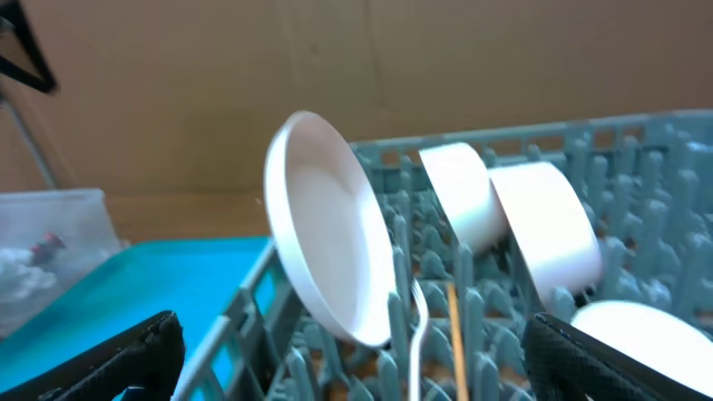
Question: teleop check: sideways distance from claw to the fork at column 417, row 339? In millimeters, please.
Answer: For the fork at column 417, row 339: 46mm to the right.

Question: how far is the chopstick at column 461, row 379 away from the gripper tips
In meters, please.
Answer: About 0.206m straight-line.

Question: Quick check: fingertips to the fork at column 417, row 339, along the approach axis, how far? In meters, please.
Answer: About 0.128m along the axis.

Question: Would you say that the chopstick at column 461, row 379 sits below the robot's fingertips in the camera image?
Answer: Yes.

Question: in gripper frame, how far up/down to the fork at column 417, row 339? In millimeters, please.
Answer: You'd move 134mm down.

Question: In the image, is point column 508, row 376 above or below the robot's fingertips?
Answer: Point column 508, row 376 appears below the robot's fingertips in the image.

